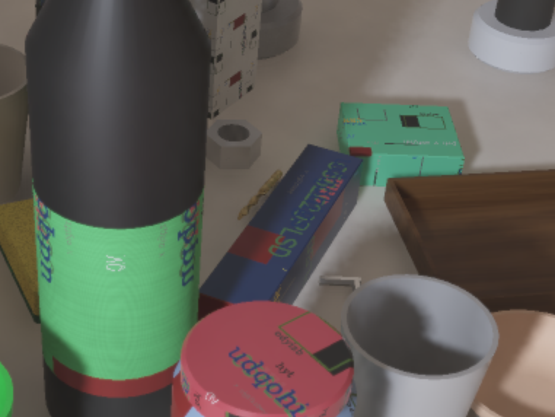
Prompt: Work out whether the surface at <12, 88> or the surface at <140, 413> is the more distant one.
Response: surface at <12, 88>

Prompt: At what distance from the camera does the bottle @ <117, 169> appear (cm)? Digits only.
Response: 54.9

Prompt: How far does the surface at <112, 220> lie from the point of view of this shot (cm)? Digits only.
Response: 56.6

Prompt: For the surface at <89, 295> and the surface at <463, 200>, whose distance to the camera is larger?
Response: surface at <463, 200>

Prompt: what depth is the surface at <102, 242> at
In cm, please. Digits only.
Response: 57.3

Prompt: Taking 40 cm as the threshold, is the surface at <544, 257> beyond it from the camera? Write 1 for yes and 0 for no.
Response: 1

